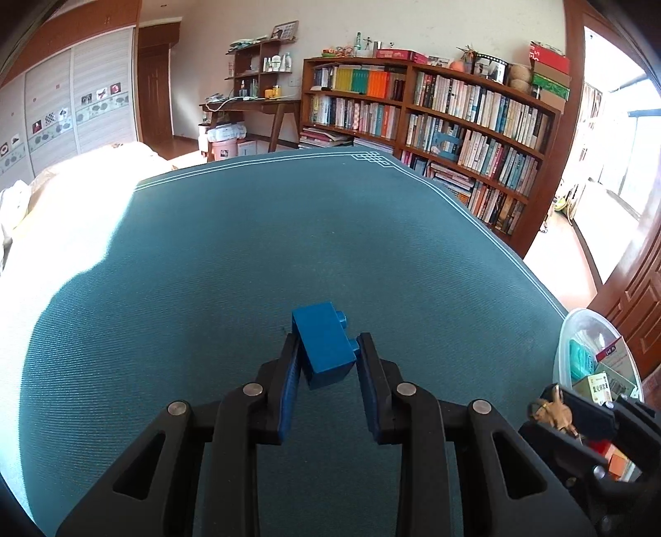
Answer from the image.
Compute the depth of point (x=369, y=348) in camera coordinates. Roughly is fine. I'd estimate 10 cm.
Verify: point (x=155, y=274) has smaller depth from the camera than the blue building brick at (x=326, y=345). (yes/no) no
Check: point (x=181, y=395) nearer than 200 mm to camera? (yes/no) yes
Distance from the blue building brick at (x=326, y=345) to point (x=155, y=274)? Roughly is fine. Roughly 19 cm.
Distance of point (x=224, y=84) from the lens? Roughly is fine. Close to 218 cm.
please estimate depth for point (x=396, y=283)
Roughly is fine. Somewhere near 22 cm.
